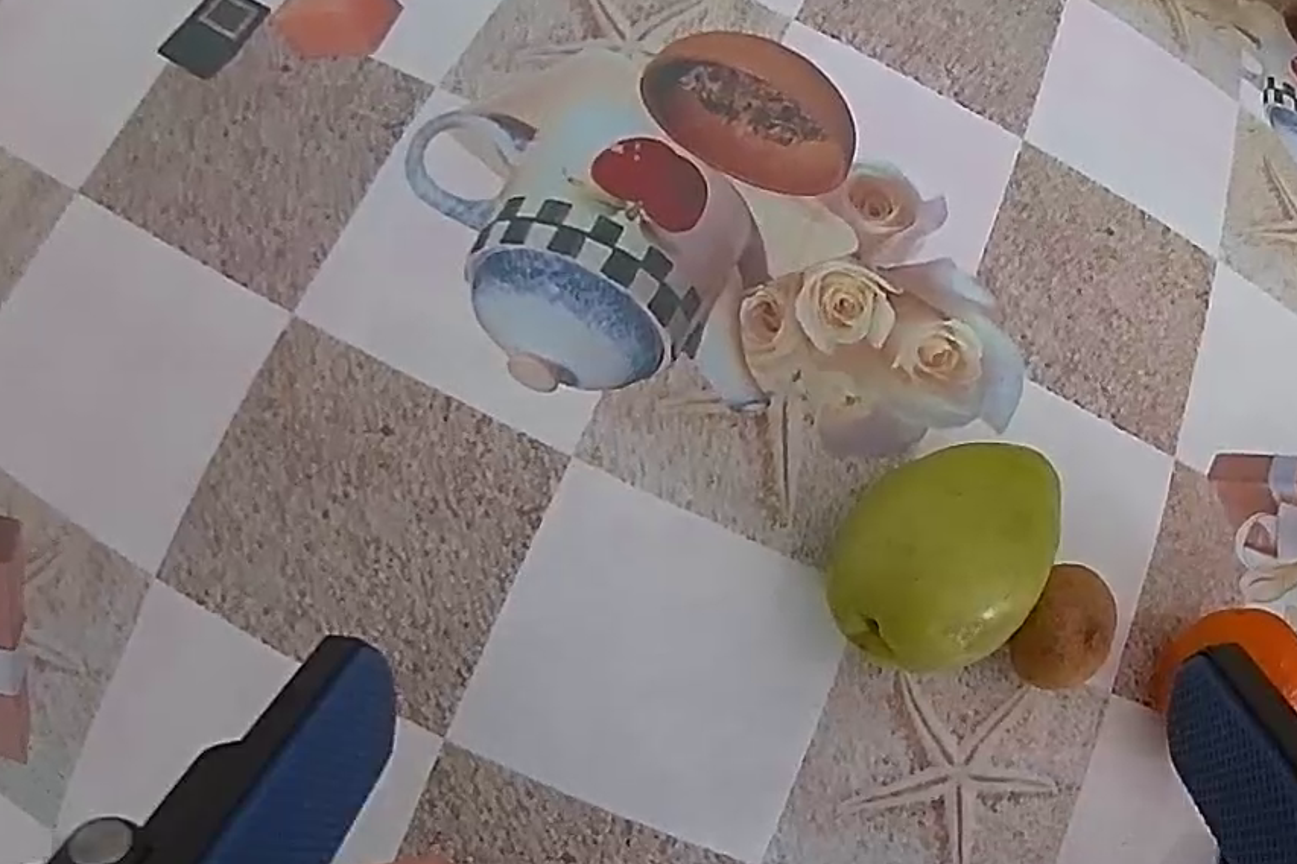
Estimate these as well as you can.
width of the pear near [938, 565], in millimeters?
43 mm
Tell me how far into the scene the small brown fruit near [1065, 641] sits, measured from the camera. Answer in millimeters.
176 mm
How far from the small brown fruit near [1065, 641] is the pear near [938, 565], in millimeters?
39 mm
